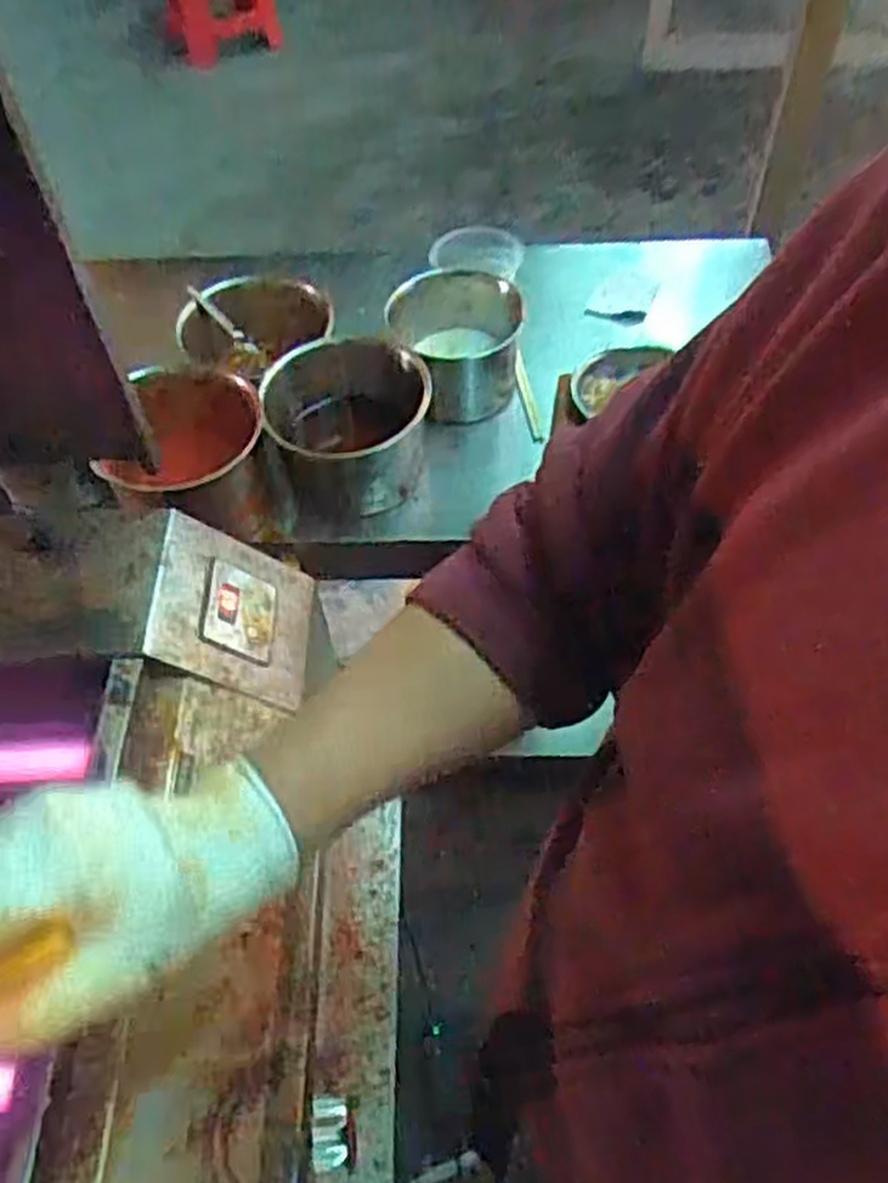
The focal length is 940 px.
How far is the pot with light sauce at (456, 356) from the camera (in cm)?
95.9
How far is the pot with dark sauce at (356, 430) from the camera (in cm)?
88.3
